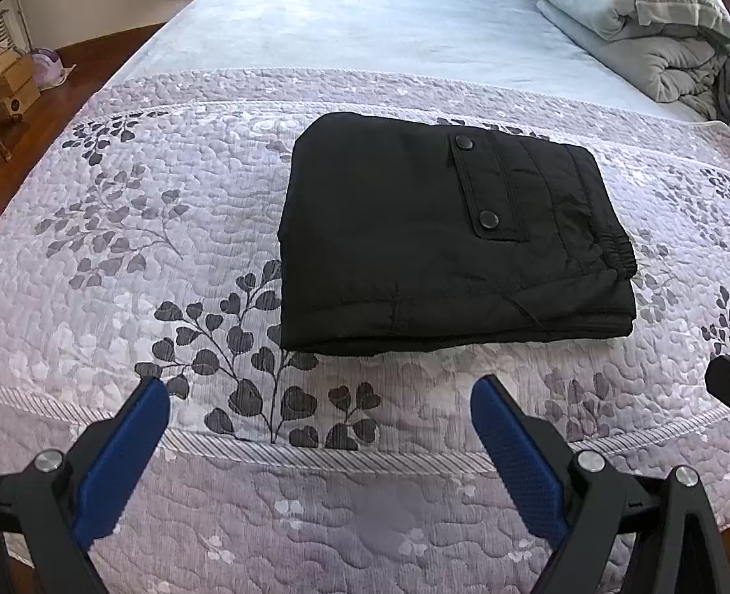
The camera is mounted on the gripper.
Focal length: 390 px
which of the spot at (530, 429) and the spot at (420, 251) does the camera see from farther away Farther: the spot at (420, 251)
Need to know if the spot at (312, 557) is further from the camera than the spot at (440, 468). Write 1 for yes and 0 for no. 0
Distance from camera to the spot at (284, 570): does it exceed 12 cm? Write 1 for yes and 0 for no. 1
